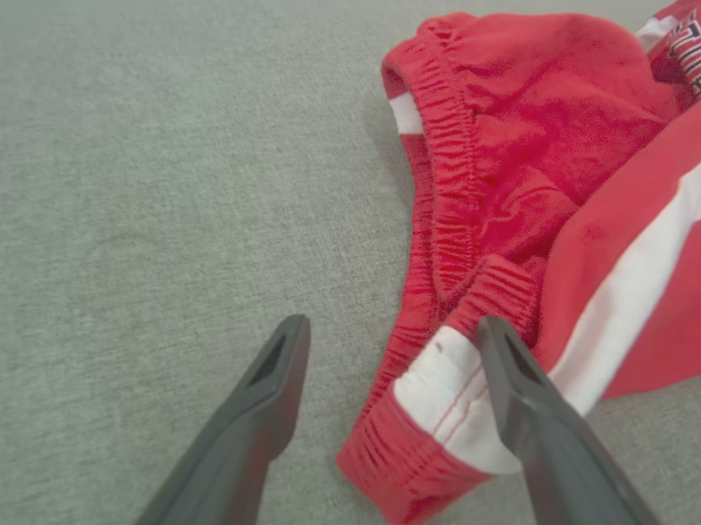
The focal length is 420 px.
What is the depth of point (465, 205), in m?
0.158
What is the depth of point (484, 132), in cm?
16.6
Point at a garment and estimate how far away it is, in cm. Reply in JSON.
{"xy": [658, 214], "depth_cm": 12.4}
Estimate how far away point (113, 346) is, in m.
0.127
